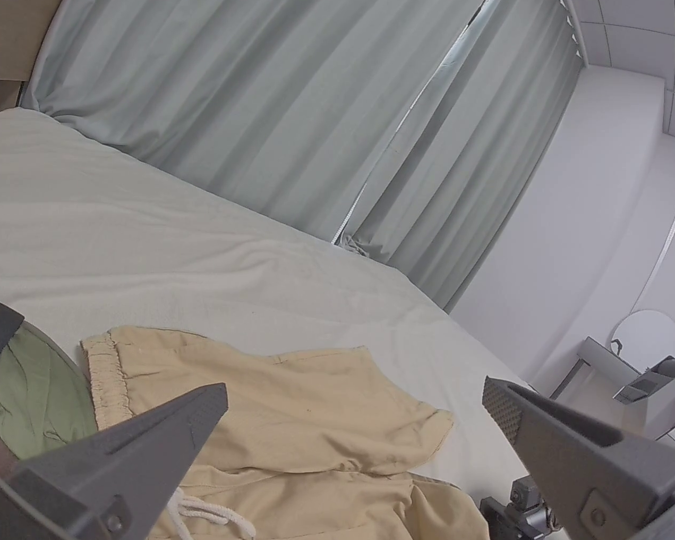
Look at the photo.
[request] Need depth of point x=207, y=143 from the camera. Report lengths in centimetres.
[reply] 90.3
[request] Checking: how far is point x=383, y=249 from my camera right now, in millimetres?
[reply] 1560
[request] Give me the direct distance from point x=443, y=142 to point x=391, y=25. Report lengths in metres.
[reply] 0.649
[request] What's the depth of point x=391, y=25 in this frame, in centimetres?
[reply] 90.6
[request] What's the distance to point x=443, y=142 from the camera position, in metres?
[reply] 1.312
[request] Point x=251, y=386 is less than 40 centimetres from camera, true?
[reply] Yes.
